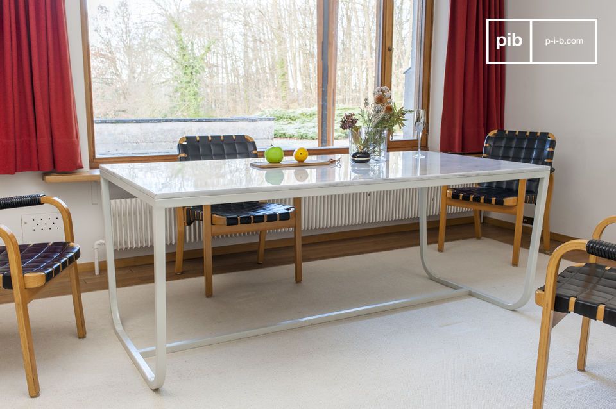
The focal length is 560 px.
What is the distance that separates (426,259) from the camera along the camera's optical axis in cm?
345

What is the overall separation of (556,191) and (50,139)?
3.58 metres

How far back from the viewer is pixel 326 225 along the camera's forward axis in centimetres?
419

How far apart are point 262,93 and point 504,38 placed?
6.91 ft

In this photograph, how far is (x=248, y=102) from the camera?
3990mm

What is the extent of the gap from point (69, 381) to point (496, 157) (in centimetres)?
326

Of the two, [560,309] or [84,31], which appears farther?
[84,31]

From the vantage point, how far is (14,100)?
3016 millimetres

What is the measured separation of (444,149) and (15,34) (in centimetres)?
312

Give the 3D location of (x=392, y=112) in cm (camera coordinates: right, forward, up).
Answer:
(40, 266, 44)

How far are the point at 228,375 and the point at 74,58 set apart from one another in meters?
2.15

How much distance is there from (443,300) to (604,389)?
1003 millimetres

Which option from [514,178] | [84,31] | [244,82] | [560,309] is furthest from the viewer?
[244,82]

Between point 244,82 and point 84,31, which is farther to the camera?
point 244,82

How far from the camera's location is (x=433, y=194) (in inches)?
182

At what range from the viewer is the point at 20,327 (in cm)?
196

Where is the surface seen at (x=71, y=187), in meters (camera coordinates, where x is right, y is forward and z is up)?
(-1.43, 3.39, 0.10)

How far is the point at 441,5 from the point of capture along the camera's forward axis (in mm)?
4559

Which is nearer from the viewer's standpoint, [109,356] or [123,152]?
[109,356]

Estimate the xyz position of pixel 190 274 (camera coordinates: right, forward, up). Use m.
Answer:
(-0.72, 3.41, -0.43)

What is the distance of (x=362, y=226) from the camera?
14.7ft

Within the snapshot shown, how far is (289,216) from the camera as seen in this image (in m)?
3.06

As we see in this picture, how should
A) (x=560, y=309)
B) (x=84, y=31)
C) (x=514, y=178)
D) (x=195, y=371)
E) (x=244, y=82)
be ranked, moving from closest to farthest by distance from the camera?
(x=560, y=309) < (x=195, y=371) < (x=514, y=178) < (x=84, y=31) < (x=244, y=82)
